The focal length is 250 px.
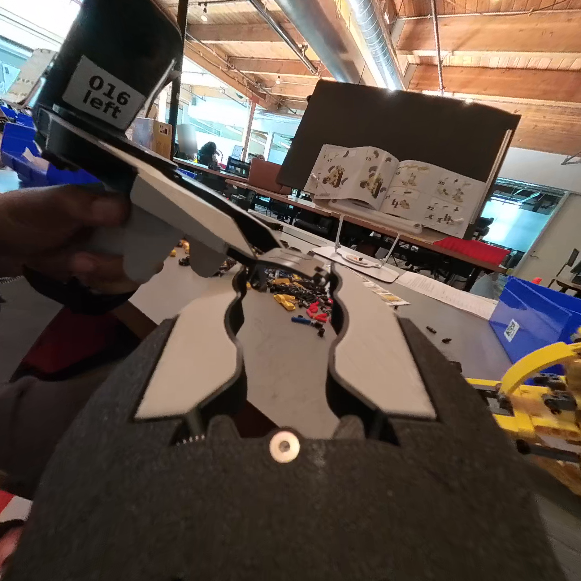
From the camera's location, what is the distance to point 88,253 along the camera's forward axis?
15.8cm

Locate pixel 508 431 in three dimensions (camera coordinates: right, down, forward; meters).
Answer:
(0.161, 0.104, 0.184)

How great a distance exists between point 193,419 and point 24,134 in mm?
746

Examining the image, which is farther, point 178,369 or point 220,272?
point 220,272

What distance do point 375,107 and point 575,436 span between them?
67.1 centimetres

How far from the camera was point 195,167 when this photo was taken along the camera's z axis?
274.5 cm

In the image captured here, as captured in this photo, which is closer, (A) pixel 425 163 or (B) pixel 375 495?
(B) pixel 375 495

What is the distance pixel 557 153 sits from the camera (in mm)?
4906

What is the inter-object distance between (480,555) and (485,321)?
0.620 meters

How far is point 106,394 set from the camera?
66 mm

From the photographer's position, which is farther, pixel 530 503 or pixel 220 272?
pixel 220 272

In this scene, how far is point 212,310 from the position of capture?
0.097 m

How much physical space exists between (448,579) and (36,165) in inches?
26.39

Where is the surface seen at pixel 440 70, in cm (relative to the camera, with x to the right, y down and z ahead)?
(214.2, -315.0, 357.0)

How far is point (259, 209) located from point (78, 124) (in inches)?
182.92

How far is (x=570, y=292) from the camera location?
3733 millimetres

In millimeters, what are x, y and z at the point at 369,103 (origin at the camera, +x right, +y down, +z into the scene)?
(186, -441, 588)

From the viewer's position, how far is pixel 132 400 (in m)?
0.065

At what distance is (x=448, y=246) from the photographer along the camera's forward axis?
1675 millimetres

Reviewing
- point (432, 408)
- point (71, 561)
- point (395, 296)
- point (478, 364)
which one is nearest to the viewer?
point (71, 561)

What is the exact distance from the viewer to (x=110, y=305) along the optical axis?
19.0 cm

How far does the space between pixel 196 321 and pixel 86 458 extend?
0.152 ft

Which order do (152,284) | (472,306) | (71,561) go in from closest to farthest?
1. (71,561)
2. (152,284)
3. (472,306)
